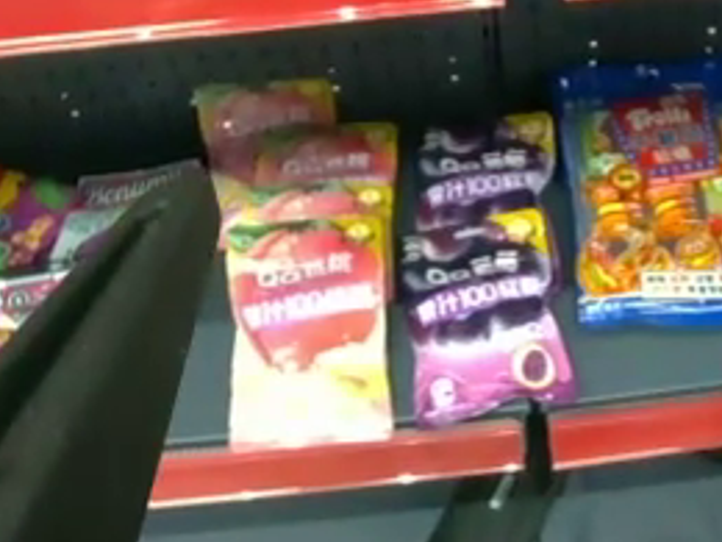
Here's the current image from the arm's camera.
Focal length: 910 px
**Question:** How much further away from here is the surface at (229, 62) than the surface at (687, 448)? Tell me briefly.
**Answer:** Just about 0.126 m.

**Question:** What's the straight distance from the surface at (709, 162) over to the surface at (417, 56)? Tell me briefly.
**Answer:** Approximately 0.247 m.

**Question:** How far back from the lens is the surface at (717, 510)? Tell me briefly.
**Answer:** About 0.936 m from the camera.

**Question:** In this picture, how far from the camera is the surface at (417, 56)? Tell me briefly.
**Answer:** It's roughly 0.733 m from the lens.

**Question:** How far are the surface at (565, 70) and the surface at (687, 448) from each other? Tell me briefly.
**Answer:** It comes to 0.313 m.

**Question:** what depth is the surface at (420, 293) at
Tell me briefly.
**Answer:** 0.664 m.

**Question:** how far is the surface at (420, 293) from the surface at (717, 510) in real life
Tell me briefly.
**Answer:** Looks like 0.496 m.

